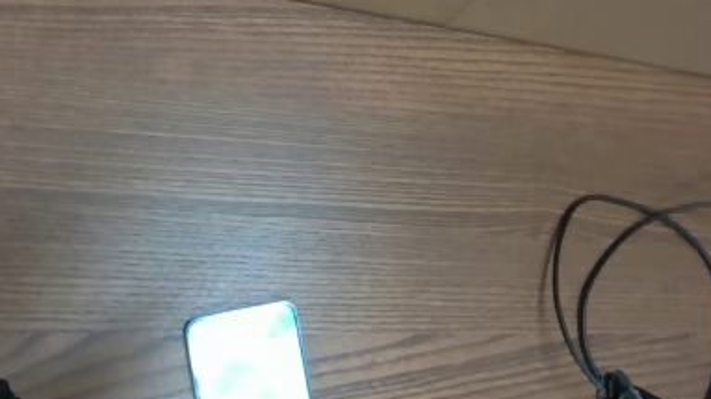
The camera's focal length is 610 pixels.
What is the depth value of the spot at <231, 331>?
39.4 cm
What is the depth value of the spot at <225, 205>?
41.9 cm
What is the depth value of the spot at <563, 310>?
51.3 cm
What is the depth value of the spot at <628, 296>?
54.3 cm
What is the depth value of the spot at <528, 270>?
50.7 cm
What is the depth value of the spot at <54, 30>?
39.5 cm
